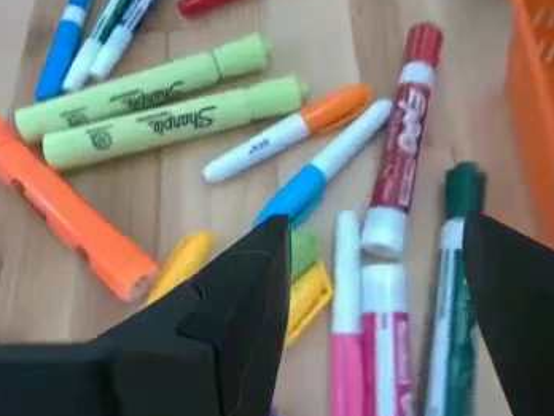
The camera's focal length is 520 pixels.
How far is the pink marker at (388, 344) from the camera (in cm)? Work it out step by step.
Actual size ≈ 1.7 cm
Opposite edges: (363, 345), (409, 344)
Size in the image = sqrt((409 - 363)^2 + (345 - 344)^2) = 46 px
Depth = focal length * actual size / size in the image = 520 * 1.7 / 46 = 19.2 cm
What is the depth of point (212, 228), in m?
0.23
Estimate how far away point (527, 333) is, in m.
0.08
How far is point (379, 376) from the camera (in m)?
0.18
